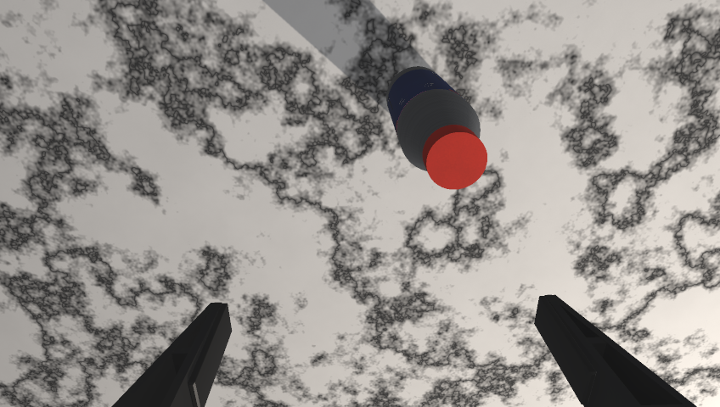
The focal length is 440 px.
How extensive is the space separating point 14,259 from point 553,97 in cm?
49.6

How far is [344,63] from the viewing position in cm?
33.7

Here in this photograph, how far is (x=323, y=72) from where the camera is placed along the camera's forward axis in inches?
13.37

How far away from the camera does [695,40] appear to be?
335mm

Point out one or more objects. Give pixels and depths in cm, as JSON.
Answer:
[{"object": "bottle", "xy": [436, 128], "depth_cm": 22.7}]

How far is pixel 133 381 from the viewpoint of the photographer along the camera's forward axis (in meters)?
0.475

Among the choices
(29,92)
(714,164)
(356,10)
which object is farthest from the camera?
(714,164)

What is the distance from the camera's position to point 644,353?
473 mm

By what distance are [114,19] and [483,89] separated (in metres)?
0.281

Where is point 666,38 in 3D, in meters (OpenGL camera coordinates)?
(0.232, 0.125, -0.334)

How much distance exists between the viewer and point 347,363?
1.544 ft

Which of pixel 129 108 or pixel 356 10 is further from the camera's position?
pixel 129 108

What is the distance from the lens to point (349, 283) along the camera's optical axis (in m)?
0.426

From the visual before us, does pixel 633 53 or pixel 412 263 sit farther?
pixel 412 263

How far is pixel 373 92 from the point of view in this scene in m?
0.347

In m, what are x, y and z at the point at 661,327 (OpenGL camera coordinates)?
(0.314, -0.129, -0.458)

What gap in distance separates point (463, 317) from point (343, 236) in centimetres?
15.3

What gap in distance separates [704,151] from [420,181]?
9.51 inches
